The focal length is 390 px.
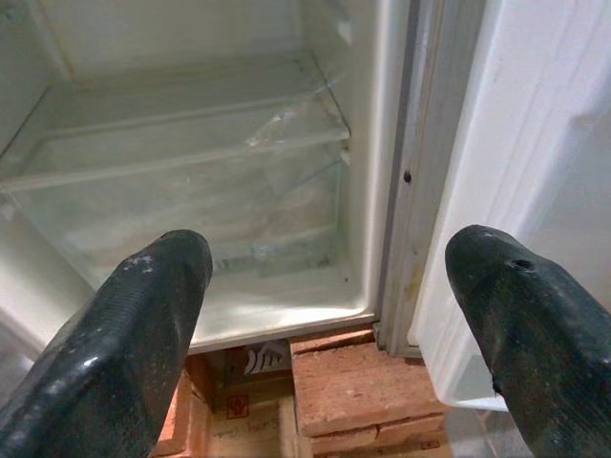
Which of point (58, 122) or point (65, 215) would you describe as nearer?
point (65, 215)

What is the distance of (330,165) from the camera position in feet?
1.504

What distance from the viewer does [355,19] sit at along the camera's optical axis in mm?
325

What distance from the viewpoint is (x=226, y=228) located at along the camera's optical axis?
19.90 inches

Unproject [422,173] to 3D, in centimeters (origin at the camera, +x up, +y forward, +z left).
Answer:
(4.4, 30.0, -9.0)

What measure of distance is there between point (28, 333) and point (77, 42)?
0.396 metres

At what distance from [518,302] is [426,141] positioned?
0.749 ft

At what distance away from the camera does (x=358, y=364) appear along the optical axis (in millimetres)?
531

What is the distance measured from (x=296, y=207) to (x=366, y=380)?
9.74 inches

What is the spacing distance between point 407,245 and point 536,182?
0.168 m

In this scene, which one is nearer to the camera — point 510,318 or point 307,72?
point 510,318

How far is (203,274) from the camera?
97mm

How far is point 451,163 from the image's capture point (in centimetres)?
27.5

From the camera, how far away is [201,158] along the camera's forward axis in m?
0.424

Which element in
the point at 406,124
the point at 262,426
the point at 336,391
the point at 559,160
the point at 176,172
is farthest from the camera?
the point at 262,426

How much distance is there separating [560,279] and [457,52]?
0.207 meters

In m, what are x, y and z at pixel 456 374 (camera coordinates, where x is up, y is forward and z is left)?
(-0.133, 0.357, -0.139)

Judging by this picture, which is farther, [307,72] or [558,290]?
[307,72]

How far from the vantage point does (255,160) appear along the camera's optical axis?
43.5 cm

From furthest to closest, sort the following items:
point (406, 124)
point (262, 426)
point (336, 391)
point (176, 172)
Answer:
point (262, 426), point (336, 391), point (176, 172), point (406, 124)

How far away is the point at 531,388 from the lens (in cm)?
7.0

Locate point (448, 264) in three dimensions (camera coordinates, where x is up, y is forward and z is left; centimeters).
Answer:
(-0.9, 10.1, -3.7)

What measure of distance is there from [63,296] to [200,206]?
0.711 feet
